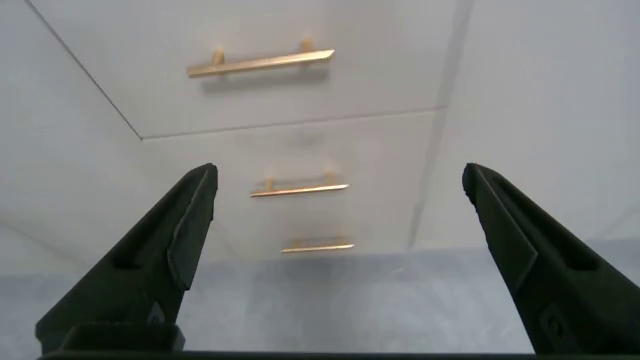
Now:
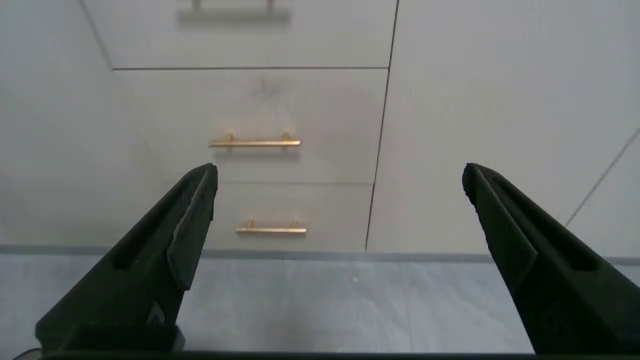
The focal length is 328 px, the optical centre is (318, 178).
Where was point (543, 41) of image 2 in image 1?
[619, 80]
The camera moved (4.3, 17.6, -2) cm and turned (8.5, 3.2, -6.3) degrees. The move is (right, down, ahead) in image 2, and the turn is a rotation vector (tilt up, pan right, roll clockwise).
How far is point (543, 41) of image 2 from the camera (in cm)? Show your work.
In image 1: (619, 80)
Lens distortion: small
Without the rotation = (619, 80) rotated by (-8.5, -3.2, 6.3) degrees = (586, 164)
Shift in y = 164 - 41 = 123 px
Pixels from centre = 164 - 178 = -14 px
Depth = (focal length × move down - pixels from centre × move ahead) / shift = (328 × 17.6 - (-14) × (-2)) / 123 = (5772.8 - 28) / 123 = 5744.8 / 123 = 46.7 cm
